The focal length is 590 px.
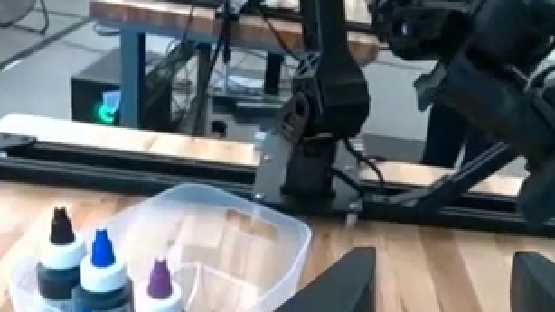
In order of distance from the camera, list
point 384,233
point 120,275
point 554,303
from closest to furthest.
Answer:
point 554,303, point 120,275, point 384,233

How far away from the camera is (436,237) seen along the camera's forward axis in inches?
27.02

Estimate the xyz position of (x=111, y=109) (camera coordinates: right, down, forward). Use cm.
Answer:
(-54.1, -15.5, 213.4)

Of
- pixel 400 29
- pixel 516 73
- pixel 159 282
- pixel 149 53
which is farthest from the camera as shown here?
pixel 149 53

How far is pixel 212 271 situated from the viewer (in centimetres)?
58.9

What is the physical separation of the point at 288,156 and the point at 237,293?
199 mm

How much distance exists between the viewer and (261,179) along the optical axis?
0.725 metres

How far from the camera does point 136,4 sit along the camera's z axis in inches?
70.00

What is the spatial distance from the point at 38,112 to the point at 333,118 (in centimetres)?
272.0

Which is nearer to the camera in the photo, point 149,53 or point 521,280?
point 521,280

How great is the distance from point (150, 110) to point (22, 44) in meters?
2.371

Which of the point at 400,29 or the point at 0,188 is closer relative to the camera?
the point at 400,29

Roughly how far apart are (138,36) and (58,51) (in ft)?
7.945

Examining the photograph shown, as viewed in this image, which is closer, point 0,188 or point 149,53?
point 0,188

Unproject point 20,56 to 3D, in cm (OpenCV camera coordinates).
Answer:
(-146.1, -57.6, 382.2)

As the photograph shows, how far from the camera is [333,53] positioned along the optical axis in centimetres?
64.0

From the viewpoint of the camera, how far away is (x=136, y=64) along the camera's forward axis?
182.5 cm

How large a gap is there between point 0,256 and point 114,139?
27.0cm

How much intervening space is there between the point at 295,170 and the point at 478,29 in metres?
0.302

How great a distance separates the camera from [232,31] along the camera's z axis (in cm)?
173.7

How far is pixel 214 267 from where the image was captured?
1.954ft

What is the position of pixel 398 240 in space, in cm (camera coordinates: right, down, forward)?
(14.2, 10.0, 67.5)

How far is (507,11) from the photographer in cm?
43.2
